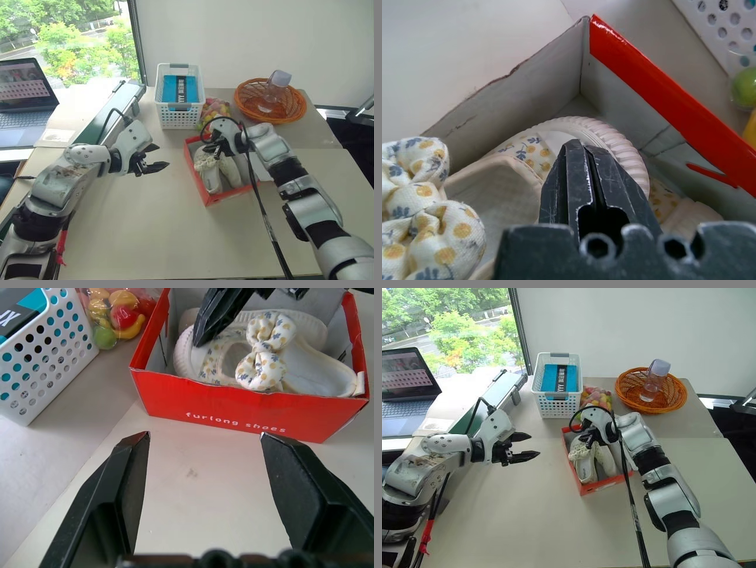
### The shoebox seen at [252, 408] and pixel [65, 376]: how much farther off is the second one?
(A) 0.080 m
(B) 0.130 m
A

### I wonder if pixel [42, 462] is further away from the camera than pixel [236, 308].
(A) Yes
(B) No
A

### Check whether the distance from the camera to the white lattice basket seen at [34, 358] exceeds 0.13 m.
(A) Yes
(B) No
A

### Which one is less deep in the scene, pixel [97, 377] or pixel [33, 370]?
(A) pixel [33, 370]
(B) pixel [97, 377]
A

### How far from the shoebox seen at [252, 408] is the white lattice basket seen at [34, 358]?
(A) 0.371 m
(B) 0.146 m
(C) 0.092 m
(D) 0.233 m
D

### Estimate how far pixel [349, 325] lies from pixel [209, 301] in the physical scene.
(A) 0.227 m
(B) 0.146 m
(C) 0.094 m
B

